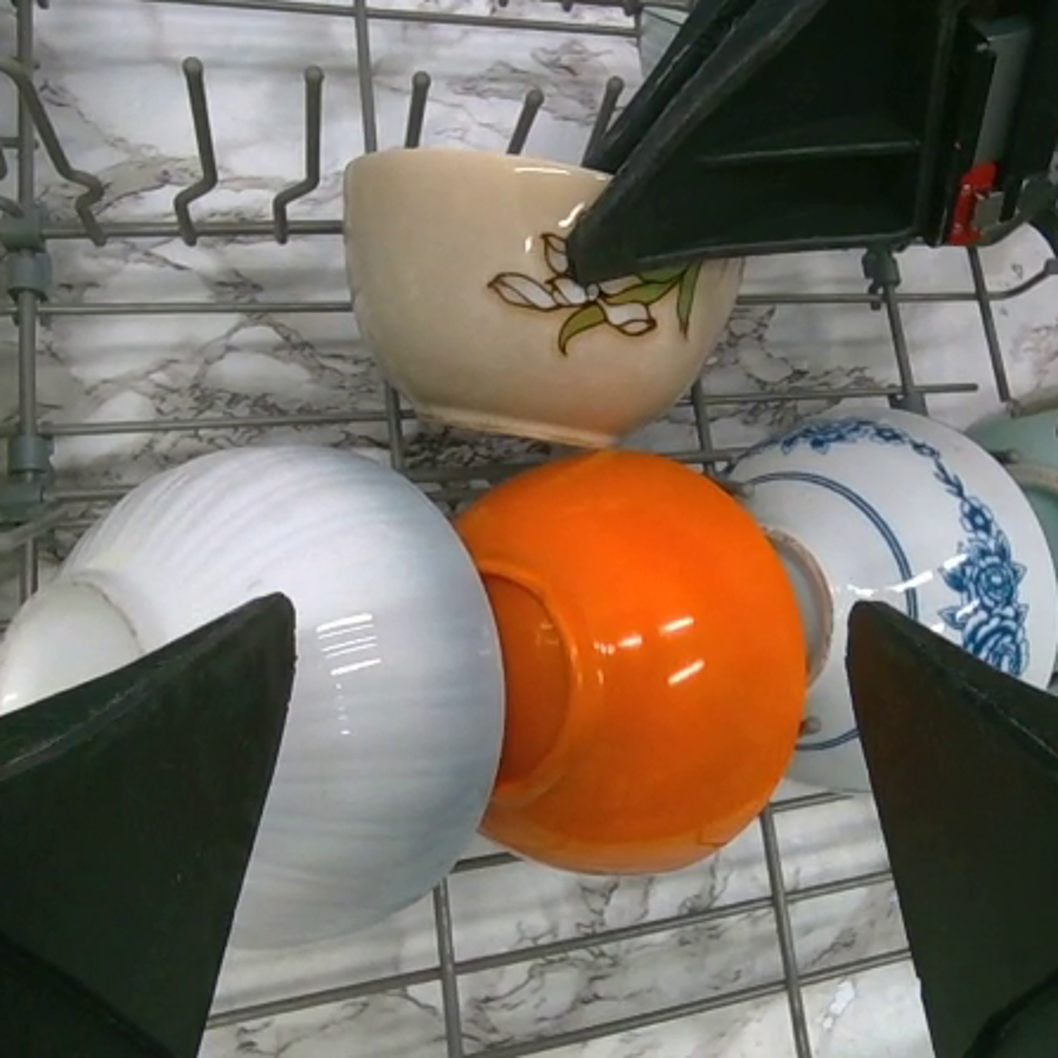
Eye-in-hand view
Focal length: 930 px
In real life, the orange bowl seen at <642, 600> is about 10.4cm long.
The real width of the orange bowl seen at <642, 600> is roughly 7.3cm.
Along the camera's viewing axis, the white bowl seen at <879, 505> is 24.2cm out.
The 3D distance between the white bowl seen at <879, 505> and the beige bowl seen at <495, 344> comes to 10.7cm.
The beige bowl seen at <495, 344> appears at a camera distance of 22.8cm.
